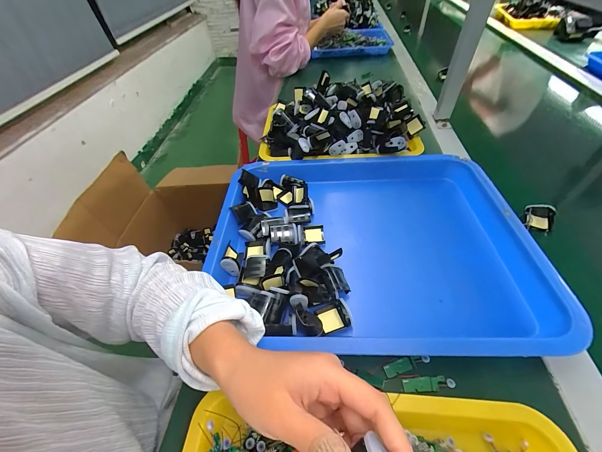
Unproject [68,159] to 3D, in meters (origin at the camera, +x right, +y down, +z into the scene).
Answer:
(-1.205, -0.343, 1.319)

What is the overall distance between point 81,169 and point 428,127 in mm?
1652

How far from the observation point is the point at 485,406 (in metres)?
0.232

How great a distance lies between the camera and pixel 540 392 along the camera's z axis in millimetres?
265

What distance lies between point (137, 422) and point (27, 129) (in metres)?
1.622

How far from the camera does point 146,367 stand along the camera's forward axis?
0.332 metres

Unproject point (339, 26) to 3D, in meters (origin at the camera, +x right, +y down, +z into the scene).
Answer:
(0.139, -0.720, 0.921)

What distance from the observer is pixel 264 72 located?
92.4cm

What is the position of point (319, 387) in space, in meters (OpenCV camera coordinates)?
(0.011, 0.098, 0.154)

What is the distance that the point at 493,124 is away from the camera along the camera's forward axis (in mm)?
1722

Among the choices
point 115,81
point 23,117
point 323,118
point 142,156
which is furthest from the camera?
point 142,156

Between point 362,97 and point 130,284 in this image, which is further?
point 362,97

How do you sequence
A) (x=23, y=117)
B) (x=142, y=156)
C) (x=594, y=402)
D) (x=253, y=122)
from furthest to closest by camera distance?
1. (x=142, y=156)
2. (x=23, y=117)
3. (x=253, y=122)
4. (x=594, y=402)

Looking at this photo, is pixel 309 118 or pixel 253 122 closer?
pixel 309 118

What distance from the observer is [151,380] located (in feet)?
1.084

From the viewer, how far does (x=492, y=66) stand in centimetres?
194.0

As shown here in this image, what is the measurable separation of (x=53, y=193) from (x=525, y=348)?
1.756 metres

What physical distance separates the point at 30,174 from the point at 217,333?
1.576 metres

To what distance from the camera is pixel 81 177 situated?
133.4 centimetres

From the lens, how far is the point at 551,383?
26.6cm

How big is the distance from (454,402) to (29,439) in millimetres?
328

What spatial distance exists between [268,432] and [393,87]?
1.986ft

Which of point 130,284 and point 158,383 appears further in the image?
point 158,383
